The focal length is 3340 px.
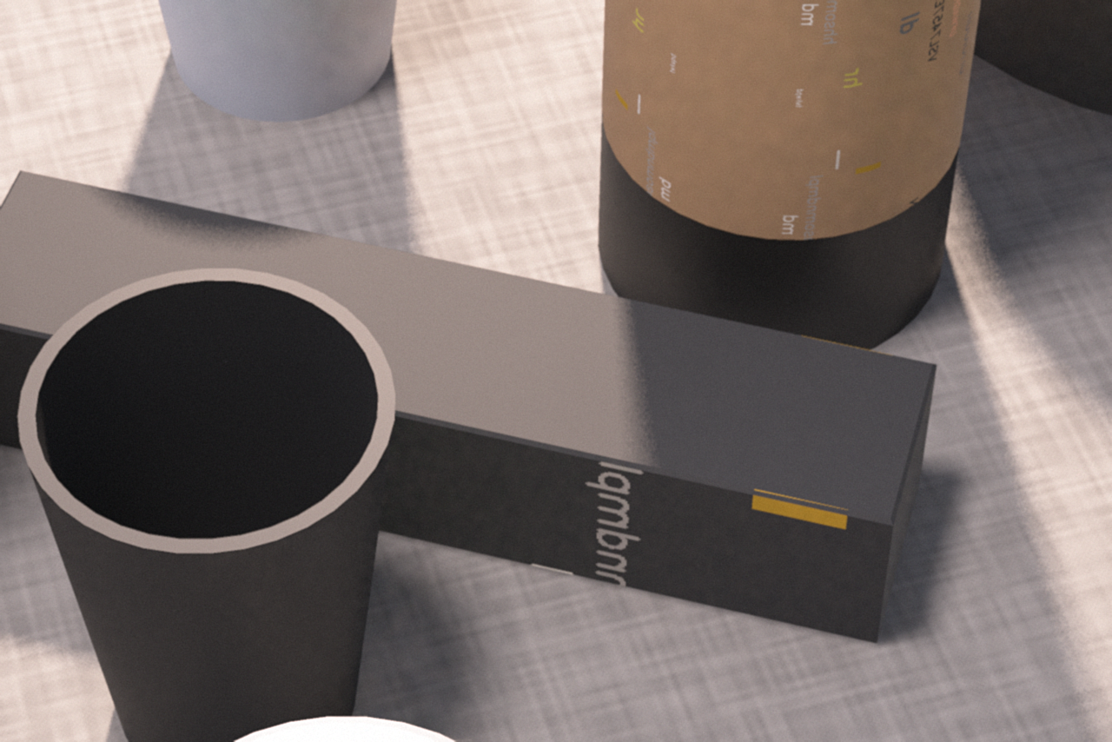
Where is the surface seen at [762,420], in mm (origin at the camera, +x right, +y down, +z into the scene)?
(40, 10, 648)

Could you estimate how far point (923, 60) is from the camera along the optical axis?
0.652 meters

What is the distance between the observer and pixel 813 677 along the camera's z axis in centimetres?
65.5

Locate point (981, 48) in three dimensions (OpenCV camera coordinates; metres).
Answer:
(0.098, -0.074, 0.770)

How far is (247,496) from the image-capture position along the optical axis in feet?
2.104

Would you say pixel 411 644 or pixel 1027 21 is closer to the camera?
pixel 411 644

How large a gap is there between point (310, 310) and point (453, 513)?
78mm

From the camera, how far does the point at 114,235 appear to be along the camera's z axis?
678mm

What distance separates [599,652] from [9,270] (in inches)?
5.56

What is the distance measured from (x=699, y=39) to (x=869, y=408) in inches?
3.11

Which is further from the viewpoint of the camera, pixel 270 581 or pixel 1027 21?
pixel 1027 21

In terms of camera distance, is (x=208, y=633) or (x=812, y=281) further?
(x=812, y=281)

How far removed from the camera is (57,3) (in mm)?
781

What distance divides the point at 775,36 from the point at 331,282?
0.104 meters

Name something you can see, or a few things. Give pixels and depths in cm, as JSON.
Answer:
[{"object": "box", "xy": [551, 409], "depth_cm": 64.9}]

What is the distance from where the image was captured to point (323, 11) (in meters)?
0.728

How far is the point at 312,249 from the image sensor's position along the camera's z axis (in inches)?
26.62

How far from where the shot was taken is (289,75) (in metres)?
0.742
